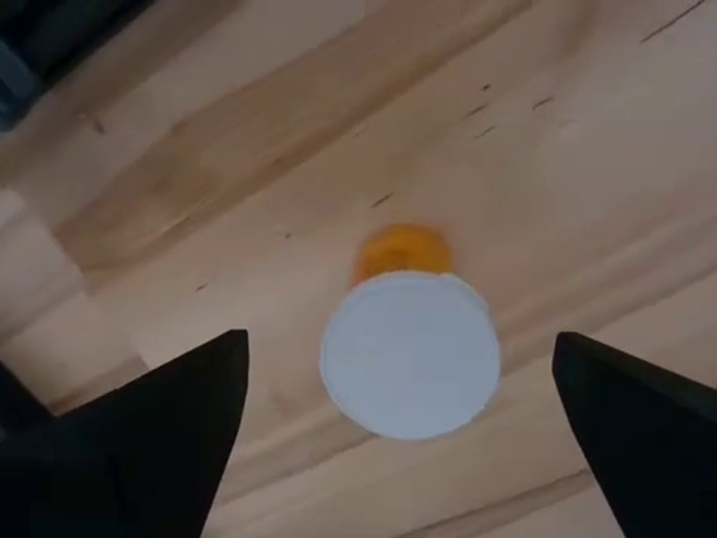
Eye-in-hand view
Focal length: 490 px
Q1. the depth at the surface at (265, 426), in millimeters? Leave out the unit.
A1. 208

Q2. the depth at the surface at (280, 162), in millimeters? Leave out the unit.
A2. 170

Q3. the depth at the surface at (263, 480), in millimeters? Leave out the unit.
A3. 218

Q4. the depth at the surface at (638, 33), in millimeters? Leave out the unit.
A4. 148

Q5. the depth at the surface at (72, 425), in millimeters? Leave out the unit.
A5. 64

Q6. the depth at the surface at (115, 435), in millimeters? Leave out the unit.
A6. 61

